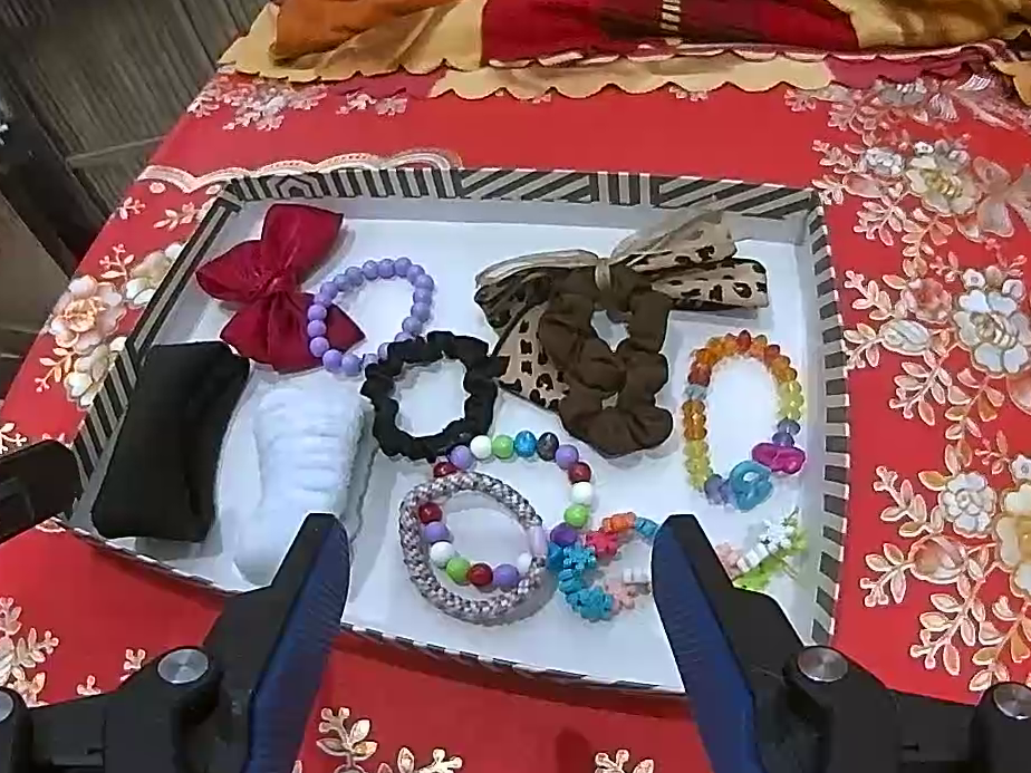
(1) If this image were split down the middle into two tiles, which tile would hold the red bow, right or left?
Solution: left
(2) If this photo were printed across a two-page spread, which page would the red bow be on, right or left?
Solution: left
